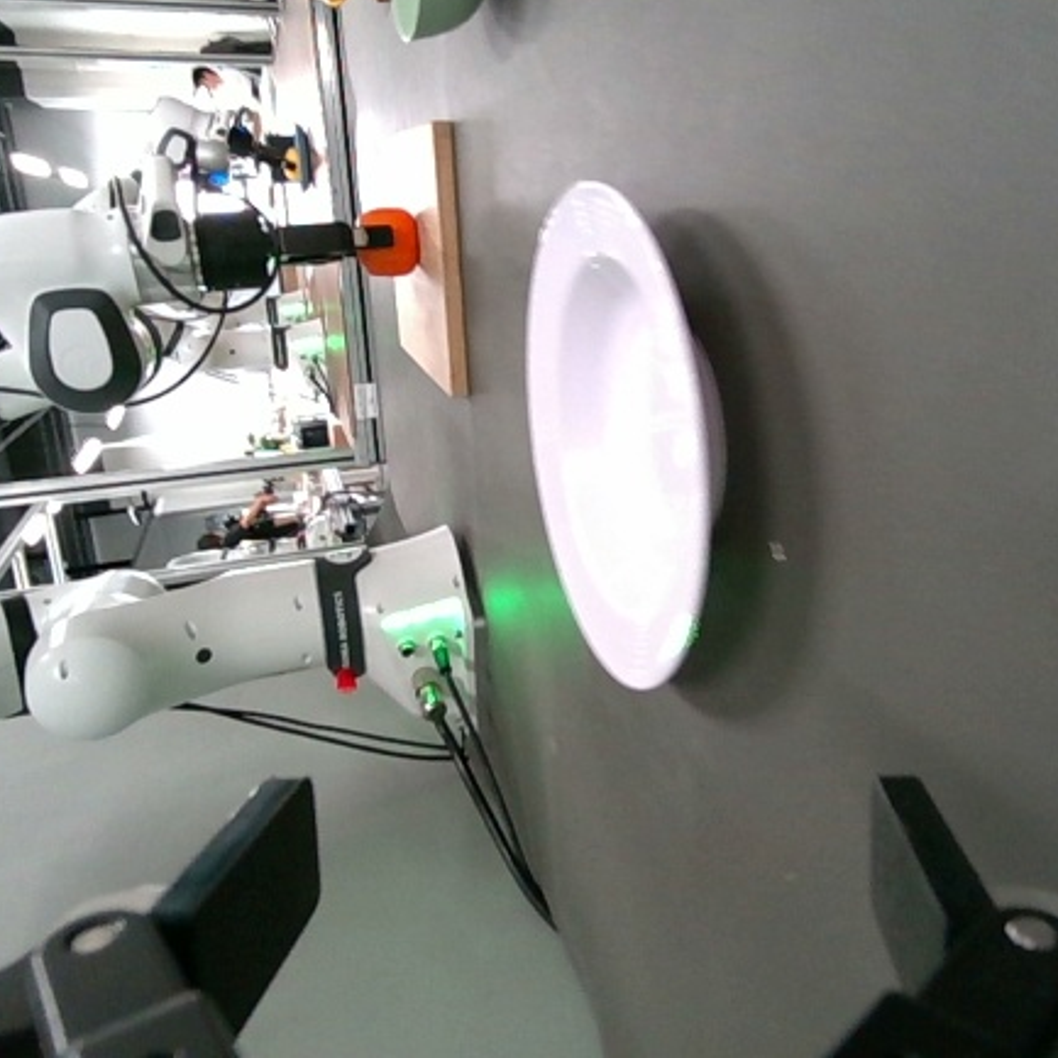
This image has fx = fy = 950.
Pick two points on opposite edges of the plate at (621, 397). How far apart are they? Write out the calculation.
Actual size ≈ 20.3 cm
Edge pixels: (601, 185), (651, 688)
Apparent size = √((651 - 601)² + (688 - 185)²) = 505 px
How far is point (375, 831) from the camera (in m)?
0.916
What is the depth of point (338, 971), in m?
0.757
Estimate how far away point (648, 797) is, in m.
0.519
